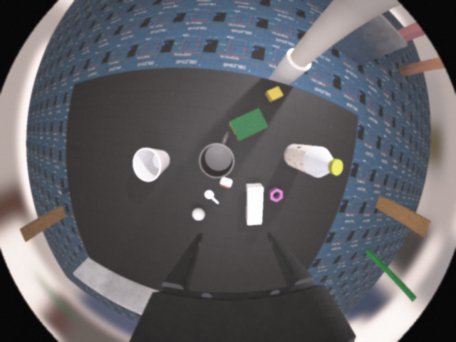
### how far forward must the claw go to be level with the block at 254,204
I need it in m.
Approx. 0.288 m.

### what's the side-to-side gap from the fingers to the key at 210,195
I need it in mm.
61 mm left.

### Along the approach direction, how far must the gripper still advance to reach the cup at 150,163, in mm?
302 mm more.

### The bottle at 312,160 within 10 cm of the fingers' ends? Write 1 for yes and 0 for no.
0

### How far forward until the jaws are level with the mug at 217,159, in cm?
Looks like 31.7 cm.

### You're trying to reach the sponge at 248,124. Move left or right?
I'd say right.

